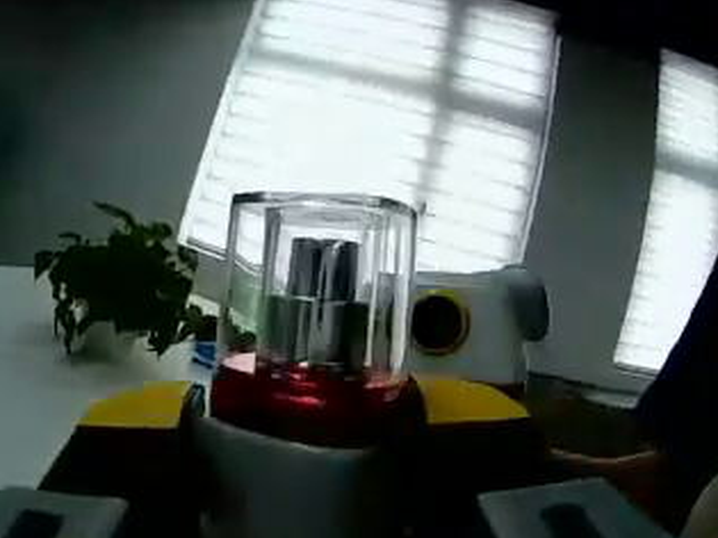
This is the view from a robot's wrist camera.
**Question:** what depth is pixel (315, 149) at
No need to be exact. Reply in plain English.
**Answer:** That's 8ft.

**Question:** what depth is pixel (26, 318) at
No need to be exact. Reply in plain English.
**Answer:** That's 3ft.

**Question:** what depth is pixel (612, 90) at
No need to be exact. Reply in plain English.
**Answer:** That's 8ft.

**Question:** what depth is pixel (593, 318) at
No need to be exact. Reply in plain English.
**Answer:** That's 8ft.

